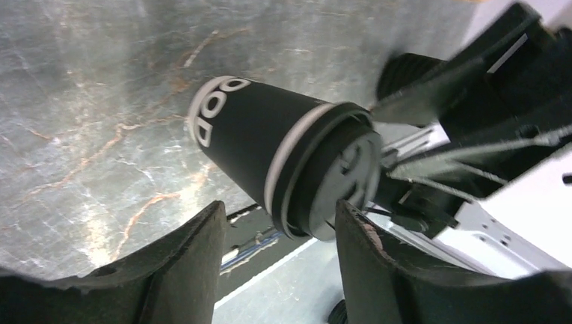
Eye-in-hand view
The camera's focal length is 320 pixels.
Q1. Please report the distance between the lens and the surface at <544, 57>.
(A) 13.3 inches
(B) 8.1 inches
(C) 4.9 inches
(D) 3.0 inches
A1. B

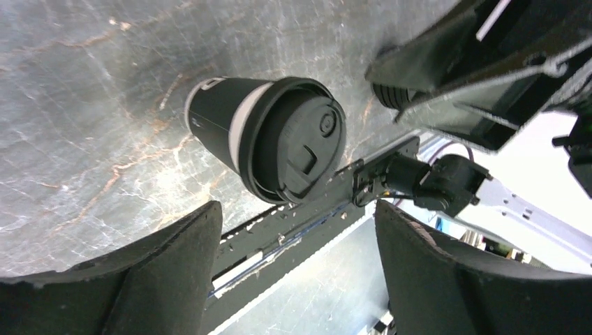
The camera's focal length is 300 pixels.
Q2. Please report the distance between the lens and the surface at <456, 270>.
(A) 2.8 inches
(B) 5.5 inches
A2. A

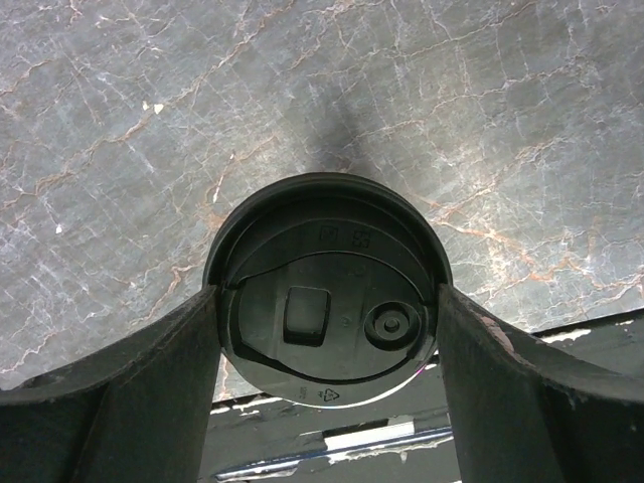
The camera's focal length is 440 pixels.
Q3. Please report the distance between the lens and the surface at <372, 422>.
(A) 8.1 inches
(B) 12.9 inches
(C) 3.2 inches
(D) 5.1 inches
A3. B

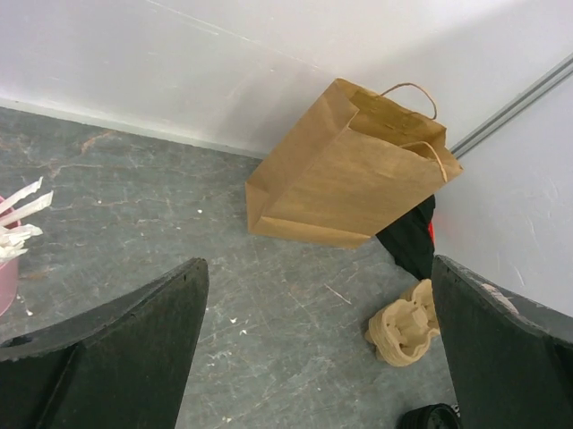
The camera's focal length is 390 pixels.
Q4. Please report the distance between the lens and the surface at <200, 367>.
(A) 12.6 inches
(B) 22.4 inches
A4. B

